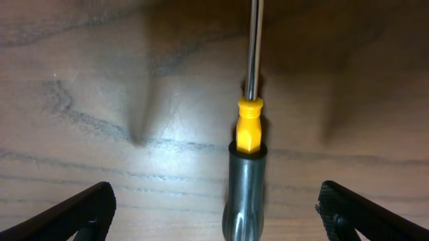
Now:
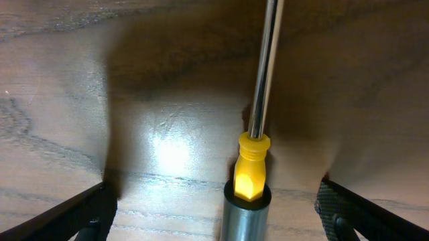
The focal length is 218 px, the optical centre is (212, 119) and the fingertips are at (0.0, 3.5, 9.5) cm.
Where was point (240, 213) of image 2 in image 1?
[242, 163]
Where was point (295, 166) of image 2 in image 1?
[288, 128]
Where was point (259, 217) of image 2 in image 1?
[257, 167]
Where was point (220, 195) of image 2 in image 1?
[225, 157]
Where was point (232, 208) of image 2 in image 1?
[236, 160]
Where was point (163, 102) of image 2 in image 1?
[176, 76]
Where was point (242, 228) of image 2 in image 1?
[244, 177]
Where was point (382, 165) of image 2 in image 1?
[362, 123]
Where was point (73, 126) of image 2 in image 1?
[105, 101]
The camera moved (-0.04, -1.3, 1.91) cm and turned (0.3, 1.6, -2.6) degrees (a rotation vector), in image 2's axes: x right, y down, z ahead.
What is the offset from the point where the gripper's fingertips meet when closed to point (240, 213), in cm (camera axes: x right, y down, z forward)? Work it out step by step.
In image 1: (242, 163)
Lens distortion: small
Corrected for the turn = (242, 163) rotated by (-0.3, -1.6, 2.6) degrees = (234, 165)
Shift in y = 165 − 213 = -48 px
Pixels from centre = 165 − 119 = 46 px
Depth = (focal length × move down − pixels from centre × move ahead) ÷ shift = (218 × (-1.3) − 46 × 1.91) ÷ (-48) = (-283.4 − 87.86) ÷ (-48) = -371.26 ÷ (-48) = 7.7 cm
Right of the camera = (x − centre x) × depth ÷ focal length = (240 − 212) × 7.7 ÷ 218 = 1.0 cm
Down from the camera = (y − centre y) × depth ÷ focal length = (213 − 119) × 7.7 ÷ 218 = 3.3 cm
Offset = (right, down, depth) − fingertips = (1.0, 3.3, 7.7) − (0.0, 3.5, 9.5) = (1.0, -0.2, -1.8) cm
Would closing now pinch that exact spot? yes
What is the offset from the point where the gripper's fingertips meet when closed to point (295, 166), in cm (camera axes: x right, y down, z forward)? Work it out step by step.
In image 1: (288, 128)
Lens distortion: small
Corrected for the turn = (288, 128) rotated by (-0.3, -1.6, 2.6) degrees = (281, 132)
Shift in y = 132 − 166 = -34 px
Pixels from centre = 132 − 119 = 13 px
Depth = (focal length × move down − pixels from centre × move ahead) ÷ shift = (218 × (-1.3) − 13 × 1.91) ÷ (-34) = (-283.4 − 24.83) ÷ (-34) = -308.23 ÷ (-34) = 9.1 cm
Right of the camera = (x − centre x) × depth ÷ focal length = (295 − 212) × 9.1 ÷ 218 = 3.5 cm
Down from the camera = (y − centre y) × depth ÷ focal length = (166 − 119) × 9.1 ÷ 218 = 2.0 cm
Offset = (right, down, depth) − fingertips = (3.5, 2.0, 9.1) − (0.0, 3.5, 9.5) = (3.5, -1.5, -0.4) cm
Would closing now pinch that exact spot? maybe
